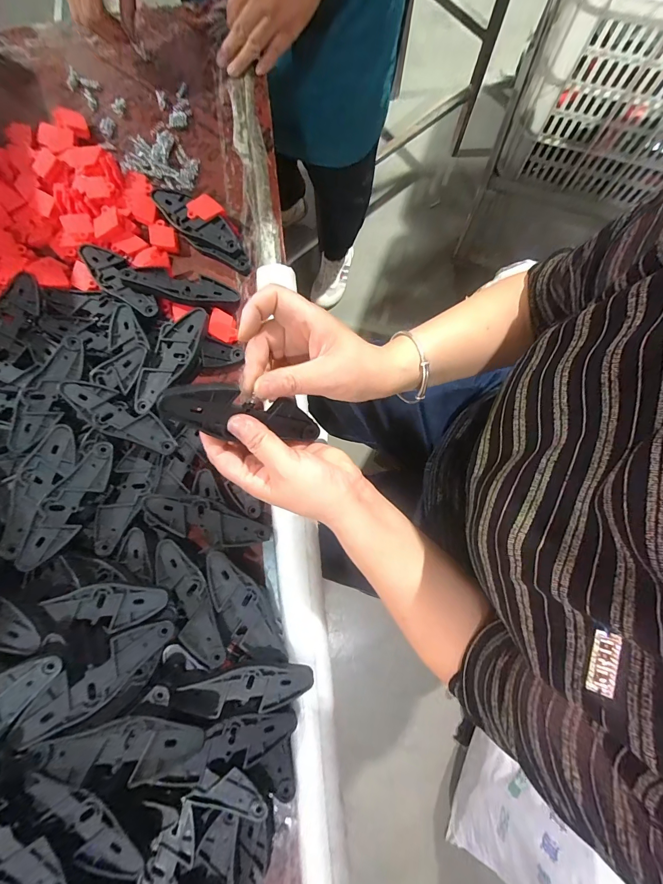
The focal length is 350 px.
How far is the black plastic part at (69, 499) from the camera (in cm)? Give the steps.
Opposite edges: (109, 442), (25, 572)
True size ≈ 14.7 cm
Size in the image = √((109 - 25)² + (572 - 442)²) = 155 px
Distance from the camera = focal length × true size / size in the image = 350 × 14.7 / 155 = 33.2 cm
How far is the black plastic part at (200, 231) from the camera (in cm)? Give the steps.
Opposite edges: (155, 203), (247, 256)
True size ≈ 12.6 cm
Size in the image = √((247 - 155)² + (256 - 203)²) = 106 px
Distance from the camera = focal length × true size / size in the image = 350 × 12.6 / 106 = 41.6 cm
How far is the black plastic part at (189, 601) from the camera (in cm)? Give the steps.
Opposite edges: (163, 538), (216, 668)
True size ≈ 13.3 cm
Size in the image = √((216 - 163)² + (668 - 538)²) = 140 px
Distance from the camera = focal length × true size / size in the image = 350 × 13.3 / 140 = 33.2 cm
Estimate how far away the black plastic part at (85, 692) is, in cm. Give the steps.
Opposite edges: (9, 742), (175, 626)
True size ≈ 16.8 cm
Size in the image = √((175 - 9)² + (742 - 626)²) = 203 px
Distance from the camera = focal length × true size / size in the image = 350 × 16.8 / 203 = 29.0 cm
